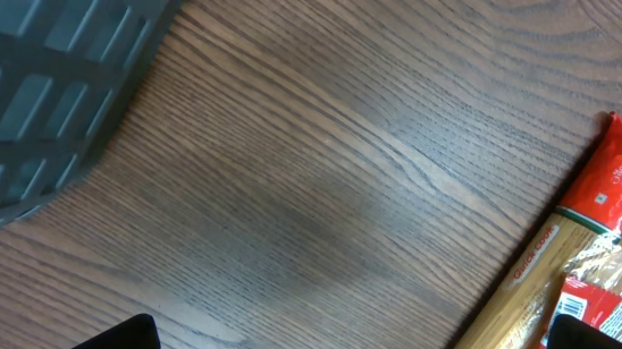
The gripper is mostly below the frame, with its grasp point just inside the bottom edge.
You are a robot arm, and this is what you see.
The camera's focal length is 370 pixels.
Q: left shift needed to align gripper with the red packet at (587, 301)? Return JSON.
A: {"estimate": false}
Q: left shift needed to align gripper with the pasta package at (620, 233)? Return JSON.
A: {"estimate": false}
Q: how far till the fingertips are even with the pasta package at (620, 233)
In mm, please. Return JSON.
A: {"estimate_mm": 110}
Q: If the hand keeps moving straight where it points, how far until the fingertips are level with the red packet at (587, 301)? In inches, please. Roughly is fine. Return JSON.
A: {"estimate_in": 4}
